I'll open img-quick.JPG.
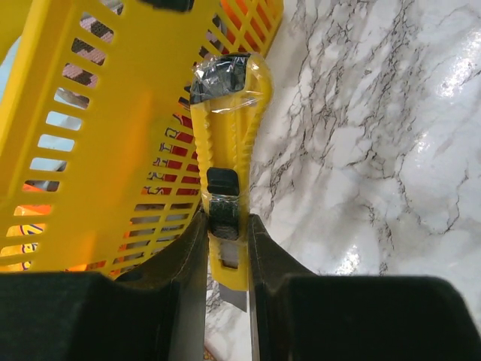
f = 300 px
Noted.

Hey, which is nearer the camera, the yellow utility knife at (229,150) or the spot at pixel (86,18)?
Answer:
yellow utility knife at (229,150)
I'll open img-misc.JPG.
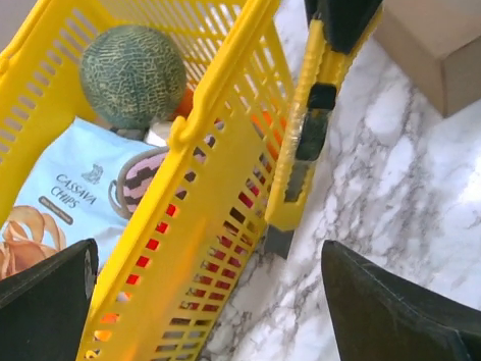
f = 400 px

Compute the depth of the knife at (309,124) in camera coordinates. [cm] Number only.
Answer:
20.2
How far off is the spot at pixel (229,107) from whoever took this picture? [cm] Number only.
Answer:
32.9
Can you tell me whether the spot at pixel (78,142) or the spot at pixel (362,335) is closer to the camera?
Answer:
spot at pixel (362,335)
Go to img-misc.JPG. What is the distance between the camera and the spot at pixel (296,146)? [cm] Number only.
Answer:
20.6
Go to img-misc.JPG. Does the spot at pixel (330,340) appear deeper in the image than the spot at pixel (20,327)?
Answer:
yes
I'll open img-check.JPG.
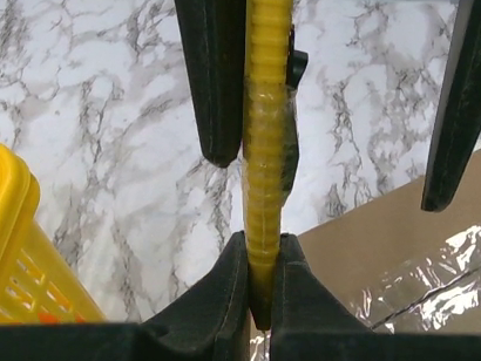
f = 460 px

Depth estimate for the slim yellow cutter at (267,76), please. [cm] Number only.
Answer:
9.7
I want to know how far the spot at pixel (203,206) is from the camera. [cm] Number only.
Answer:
47.4
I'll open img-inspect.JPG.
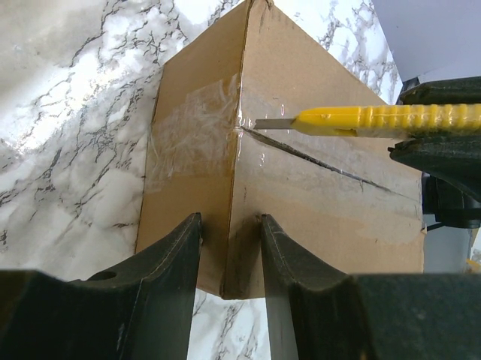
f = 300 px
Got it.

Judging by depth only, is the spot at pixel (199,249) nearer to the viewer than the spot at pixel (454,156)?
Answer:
no
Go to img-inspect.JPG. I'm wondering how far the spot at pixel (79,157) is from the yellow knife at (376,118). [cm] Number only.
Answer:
17.5
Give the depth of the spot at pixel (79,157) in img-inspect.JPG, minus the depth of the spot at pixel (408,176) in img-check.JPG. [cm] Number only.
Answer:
-27.5
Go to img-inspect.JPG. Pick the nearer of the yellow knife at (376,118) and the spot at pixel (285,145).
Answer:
yellow knife at (376,118)
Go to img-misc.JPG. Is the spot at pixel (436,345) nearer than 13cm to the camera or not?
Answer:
yes
